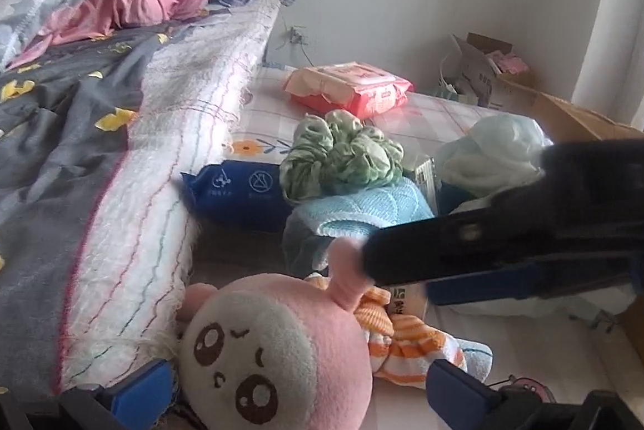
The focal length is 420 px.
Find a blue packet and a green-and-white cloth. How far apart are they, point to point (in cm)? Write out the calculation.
Blue packet: at (241, 194), depth ≈ 26.1 cm
Green-and-white cloth: at (337, 154), depth ≈ 24.3 cm
Gap across the image ≈ 6.4 cm
Depth gap = 26.1 - 24.3 = 1.8 cm
Total distance = sqrt(gap across the image^2 + depth gap^2) = sqrt(6.4^2 + 1.8^2) = 6.6 cm
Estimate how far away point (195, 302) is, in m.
0.20
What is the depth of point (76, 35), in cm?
81.2
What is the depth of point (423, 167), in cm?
29.1
